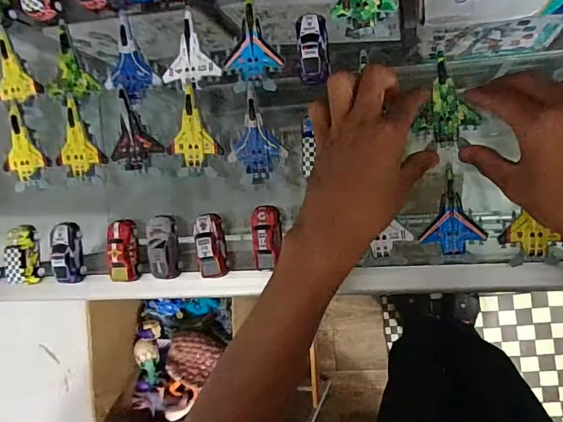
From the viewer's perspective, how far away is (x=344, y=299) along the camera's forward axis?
151.0 cm

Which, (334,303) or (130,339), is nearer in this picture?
(130,339)

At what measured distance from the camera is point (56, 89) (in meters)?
0.48

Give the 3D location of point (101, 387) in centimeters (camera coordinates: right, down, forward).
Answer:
(-32.2, 32.7, 82.6)

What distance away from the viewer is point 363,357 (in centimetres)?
144.9

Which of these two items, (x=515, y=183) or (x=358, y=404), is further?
(x=358, y=404)

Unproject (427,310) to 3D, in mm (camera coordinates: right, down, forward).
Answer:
(505, 343, 1348)

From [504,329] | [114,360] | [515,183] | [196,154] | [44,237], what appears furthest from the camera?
[504,329]

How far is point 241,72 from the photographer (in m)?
0.41

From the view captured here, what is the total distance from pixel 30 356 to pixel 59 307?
8.2 cm

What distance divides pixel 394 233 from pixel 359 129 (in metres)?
0.11

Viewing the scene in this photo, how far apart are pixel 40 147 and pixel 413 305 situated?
45.89 inches

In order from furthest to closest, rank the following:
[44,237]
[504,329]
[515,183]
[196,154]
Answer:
[504,329], [44,237], [196,154], [515,183]

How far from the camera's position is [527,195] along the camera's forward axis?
0.938 ft

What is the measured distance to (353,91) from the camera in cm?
32.2

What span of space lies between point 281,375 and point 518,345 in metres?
1.33

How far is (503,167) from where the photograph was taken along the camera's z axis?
305 mm

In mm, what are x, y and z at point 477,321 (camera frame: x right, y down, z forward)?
(679, 384, 1331)

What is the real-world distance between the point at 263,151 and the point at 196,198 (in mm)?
579

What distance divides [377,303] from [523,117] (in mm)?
1271

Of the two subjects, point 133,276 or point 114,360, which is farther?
point 114,360

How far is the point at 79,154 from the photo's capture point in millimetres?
467

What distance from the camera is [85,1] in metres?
0.46
